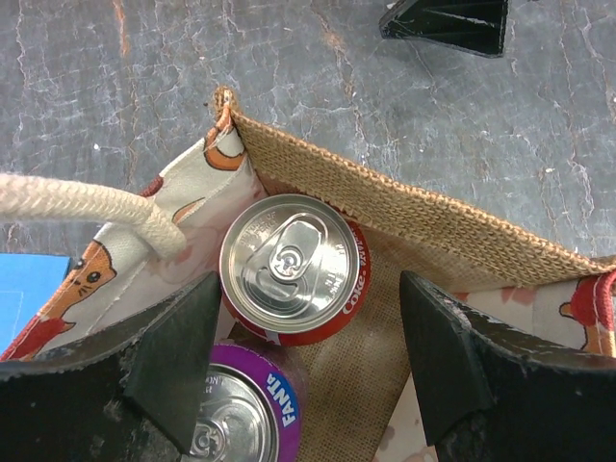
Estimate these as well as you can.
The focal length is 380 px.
fingertips to the red can @ (x=295, y=262): 1 centimeter
fingertip-to-purple Fanta can @ (x=248, y=421) distance: 6 centimeters
